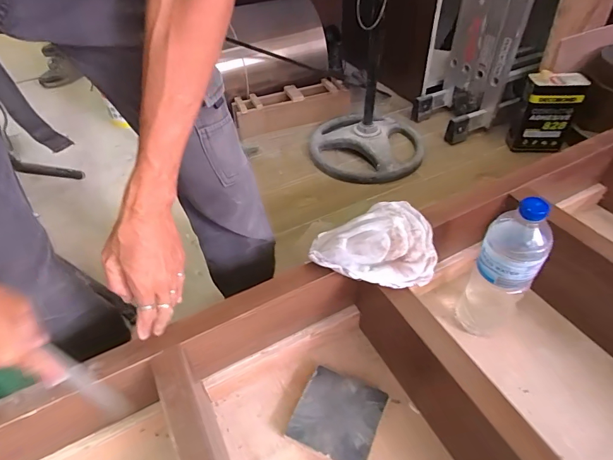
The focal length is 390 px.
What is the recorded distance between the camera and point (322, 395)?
569mm

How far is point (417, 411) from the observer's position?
56.7 centimetres

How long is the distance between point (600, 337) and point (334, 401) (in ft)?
1.410

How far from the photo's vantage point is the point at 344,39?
6.433ft

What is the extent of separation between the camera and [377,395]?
0.560m

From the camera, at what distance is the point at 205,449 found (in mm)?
404

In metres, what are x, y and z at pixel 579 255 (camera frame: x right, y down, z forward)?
(0.424, 0.040, 0.612)

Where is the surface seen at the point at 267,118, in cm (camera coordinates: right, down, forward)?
(-15.5, -43.9, 155.4)

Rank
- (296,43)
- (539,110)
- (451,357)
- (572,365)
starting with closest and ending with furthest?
(451,357), (572,365), (539,110), (296,43)

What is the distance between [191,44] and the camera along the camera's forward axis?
1.178 feet

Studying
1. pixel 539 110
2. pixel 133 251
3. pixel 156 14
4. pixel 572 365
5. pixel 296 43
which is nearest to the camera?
pixel 156 14

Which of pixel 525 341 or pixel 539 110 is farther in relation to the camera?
pixel 539 110

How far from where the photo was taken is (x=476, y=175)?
4.909 feet

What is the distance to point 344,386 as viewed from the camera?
0.581 meters

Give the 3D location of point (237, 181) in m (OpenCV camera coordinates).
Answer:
(-0.089, -0.062, 0.508)

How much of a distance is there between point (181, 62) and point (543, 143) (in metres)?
1.575

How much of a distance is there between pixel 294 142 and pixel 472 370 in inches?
47.39

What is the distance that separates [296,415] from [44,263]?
1.272 ft

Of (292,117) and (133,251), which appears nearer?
(133,251)

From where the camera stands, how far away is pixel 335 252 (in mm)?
553

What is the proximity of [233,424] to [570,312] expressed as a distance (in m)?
0.572

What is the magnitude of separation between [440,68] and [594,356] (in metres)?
1.467
